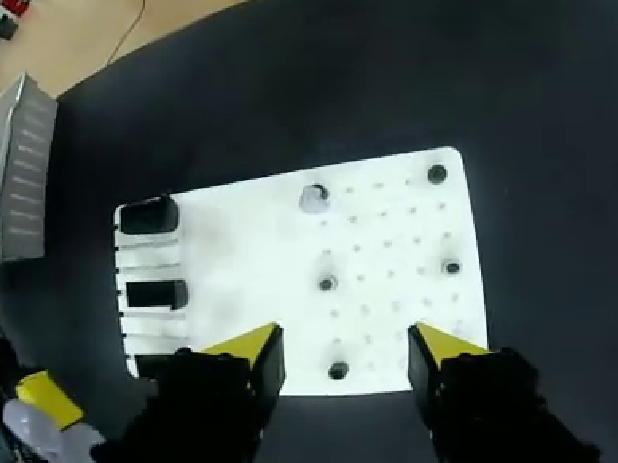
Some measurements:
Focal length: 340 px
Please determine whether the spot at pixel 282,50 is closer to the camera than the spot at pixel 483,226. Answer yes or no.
no
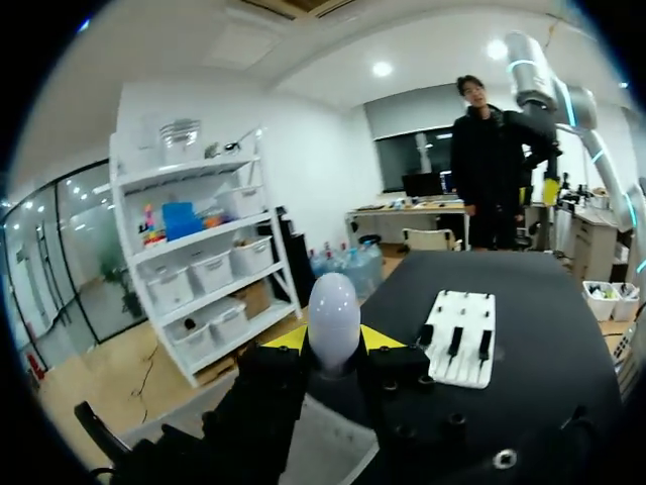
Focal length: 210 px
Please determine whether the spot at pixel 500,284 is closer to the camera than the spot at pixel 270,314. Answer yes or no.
yes
